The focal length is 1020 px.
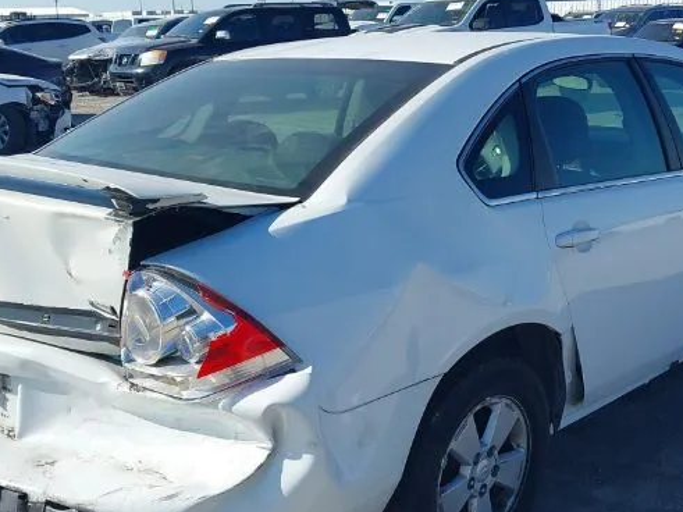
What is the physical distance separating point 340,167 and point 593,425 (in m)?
2.08

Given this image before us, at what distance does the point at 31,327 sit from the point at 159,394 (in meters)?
0.47

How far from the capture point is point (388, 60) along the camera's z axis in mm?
3606

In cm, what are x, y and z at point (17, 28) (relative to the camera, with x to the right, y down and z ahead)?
(-743, -521, 2360)

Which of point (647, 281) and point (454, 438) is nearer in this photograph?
point (454, 438)

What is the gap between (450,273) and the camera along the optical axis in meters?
2.88

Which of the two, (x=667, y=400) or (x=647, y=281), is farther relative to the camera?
(x=667, y=400)

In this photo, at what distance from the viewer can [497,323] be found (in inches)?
118

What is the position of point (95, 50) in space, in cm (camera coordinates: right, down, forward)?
(-522, -435, 2180)

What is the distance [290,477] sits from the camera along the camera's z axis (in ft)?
8.12

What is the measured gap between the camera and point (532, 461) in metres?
3.34

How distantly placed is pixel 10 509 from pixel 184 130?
1488mm

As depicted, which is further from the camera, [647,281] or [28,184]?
[647,281]

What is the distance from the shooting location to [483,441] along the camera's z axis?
3.14 meters

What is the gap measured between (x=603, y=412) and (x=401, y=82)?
197 centimetres

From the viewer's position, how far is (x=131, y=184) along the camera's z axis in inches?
107

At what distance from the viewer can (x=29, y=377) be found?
108 inches

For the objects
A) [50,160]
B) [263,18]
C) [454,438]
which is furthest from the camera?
[263,18]

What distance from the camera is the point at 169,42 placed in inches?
752

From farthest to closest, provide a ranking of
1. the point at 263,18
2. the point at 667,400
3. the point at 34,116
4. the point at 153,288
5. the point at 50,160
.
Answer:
the point at 263,18
the point at 34,116
the point at 667,400
the point at 50,160
the point at 153,288

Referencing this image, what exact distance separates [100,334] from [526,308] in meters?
1.28

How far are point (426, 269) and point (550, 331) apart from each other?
27.8 inches

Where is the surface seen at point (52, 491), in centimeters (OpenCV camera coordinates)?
(-75, 61, 261)
